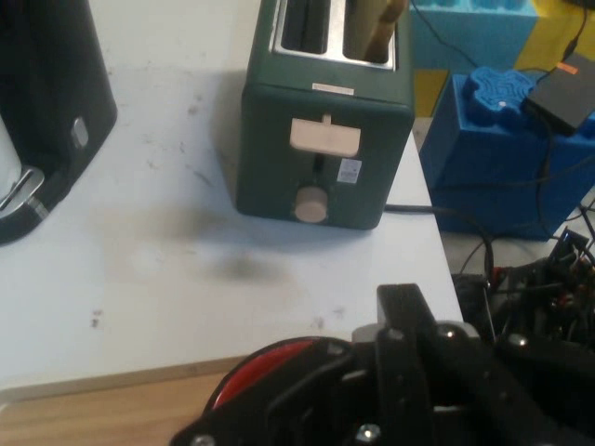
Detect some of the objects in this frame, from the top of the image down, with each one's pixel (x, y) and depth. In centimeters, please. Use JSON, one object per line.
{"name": "yellow plastic block", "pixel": [559, 21], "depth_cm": 121.0}
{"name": "blue plastic block", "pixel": [494, 33], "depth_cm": 122.7}
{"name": "yellow plastic block", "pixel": [429, 84], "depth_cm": 133.2}
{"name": "black coffee machine", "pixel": [58, 108], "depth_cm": 46.6}
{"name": "green toaster", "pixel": [325, 129], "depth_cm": 39.7}
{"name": "blue plastic block", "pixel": [482, 156], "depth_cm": 102.7}

